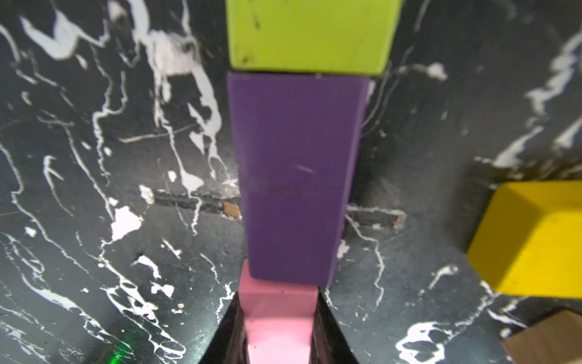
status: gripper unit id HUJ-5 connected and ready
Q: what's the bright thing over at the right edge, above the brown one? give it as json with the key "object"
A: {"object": "yellow block"}
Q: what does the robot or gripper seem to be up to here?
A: it seems to be lining up or stacking coloured blocks on a dark marbled surface.
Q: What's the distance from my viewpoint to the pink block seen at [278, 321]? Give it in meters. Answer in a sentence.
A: The distance between the camera and the pink block seen at [278, 321] comes out to 0.079 m.
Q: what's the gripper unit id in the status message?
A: HUJ-5
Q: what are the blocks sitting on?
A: a black surface with white marble-like veins
